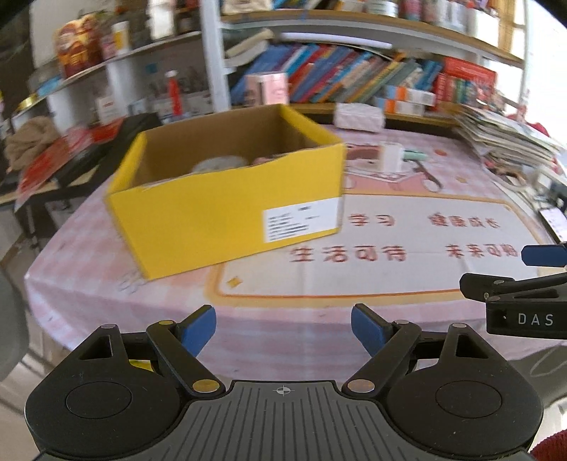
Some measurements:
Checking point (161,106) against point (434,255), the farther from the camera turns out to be point (161,106).
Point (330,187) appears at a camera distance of 10.6 in.
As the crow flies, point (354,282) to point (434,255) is 4.5 in.
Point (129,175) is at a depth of 10.1 in.
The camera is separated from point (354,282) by 10.3 in.
